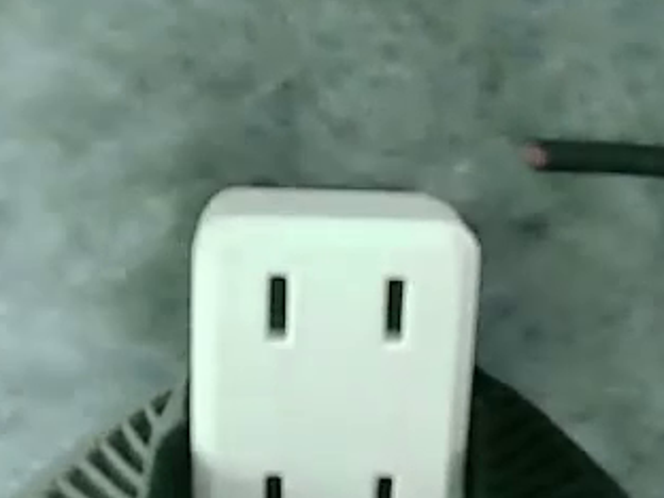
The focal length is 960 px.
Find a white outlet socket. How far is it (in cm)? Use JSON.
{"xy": [330, 399], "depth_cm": 10.2}
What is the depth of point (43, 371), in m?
0.118
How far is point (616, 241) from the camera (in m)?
0.116
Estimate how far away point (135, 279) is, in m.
0.115
